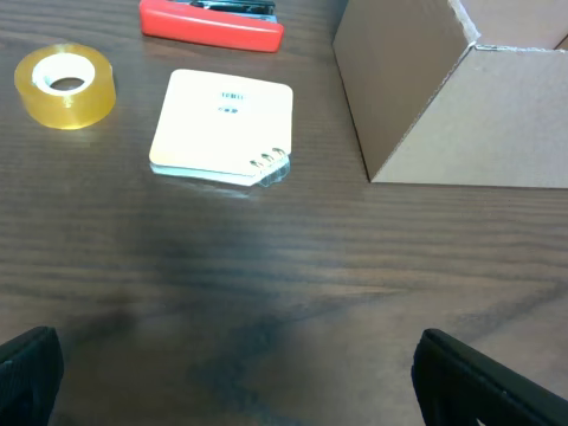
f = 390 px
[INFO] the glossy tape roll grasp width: 2.1 inches.
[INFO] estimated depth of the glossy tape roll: 8.8 inches.
